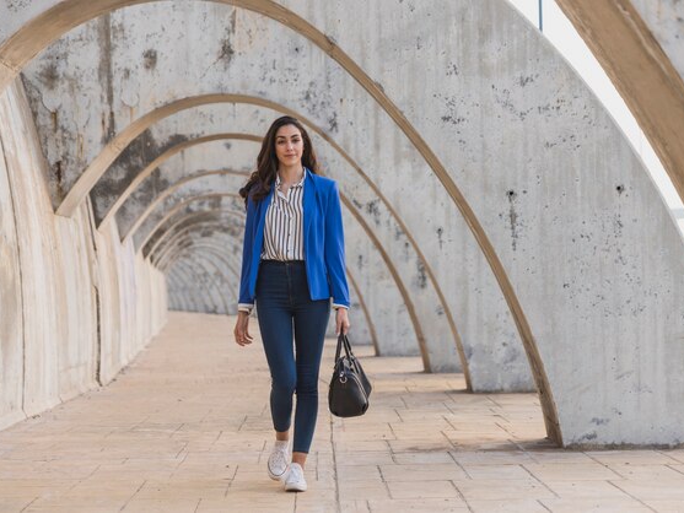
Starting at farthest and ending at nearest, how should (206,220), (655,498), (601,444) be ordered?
(206,220)
(601,444)
(655,498)

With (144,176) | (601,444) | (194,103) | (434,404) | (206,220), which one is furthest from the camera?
(206,220)

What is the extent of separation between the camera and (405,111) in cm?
825

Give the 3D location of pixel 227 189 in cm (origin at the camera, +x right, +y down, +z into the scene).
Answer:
(-201, -118, 2156)

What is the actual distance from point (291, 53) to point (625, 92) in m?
8.59

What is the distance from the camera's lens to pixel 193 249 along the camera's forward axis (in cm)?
4692

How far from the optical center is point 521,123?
26.1ft

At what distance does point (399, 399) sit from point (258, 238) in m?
5.69

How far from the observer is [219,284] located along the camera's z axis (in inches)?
2100

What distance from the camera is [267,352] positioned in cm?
607

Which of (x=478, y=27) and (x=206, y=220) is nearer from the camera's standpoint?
(x=478, y=27)

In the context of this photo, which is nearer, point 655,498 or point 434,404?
point 655,498

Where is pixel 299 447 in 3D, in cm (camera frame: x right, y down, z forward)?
(-21, 94, 604)

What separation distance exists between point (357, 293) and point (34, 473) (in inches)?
574

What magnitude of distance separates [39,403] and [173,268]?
4992 centimetres

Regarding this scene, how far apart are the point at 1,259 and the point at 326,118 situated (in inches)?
166

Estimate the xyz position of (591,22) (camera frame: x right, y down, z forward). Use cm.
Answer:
(91, -86, 447)

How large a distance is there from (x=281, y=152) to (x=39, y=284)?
638cm

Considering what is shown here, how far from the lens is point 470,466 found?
268 inches

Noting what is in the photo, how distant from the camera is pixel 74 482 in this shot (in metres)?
6.50

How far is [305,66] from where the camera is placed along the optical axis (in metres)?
12.8

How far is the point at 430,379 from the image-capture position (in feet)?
47.1

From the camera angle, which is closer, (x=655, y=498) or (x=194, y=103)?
(x=655, y=498)
